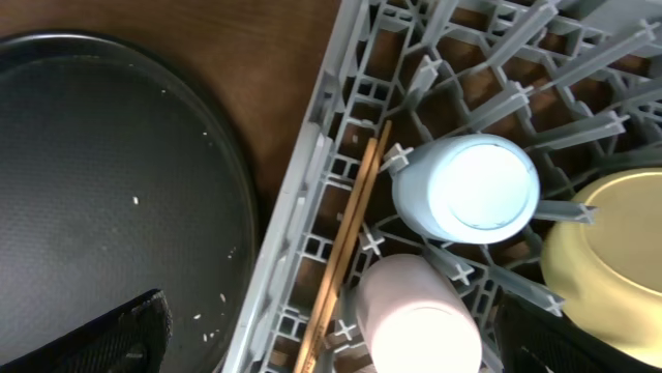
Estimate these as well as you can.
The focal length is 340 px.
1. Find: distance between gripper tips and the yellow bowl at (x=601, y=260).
about 17.2 cm
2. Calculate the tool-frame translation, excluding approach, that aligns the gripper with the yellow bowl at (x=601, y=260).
14.8 cm to the right, then 4.1 cm down
